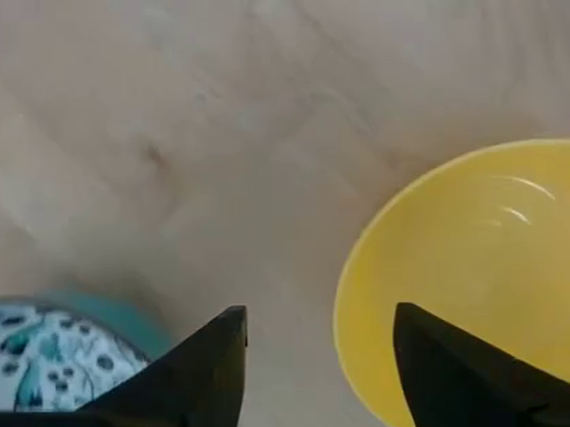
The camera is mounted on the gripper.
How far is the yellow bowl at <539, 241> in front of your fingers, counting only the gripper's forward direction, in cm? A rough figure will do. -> 6 cm
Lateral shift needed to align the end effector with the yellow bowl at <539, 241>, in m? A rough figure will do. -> right by 0.09 m
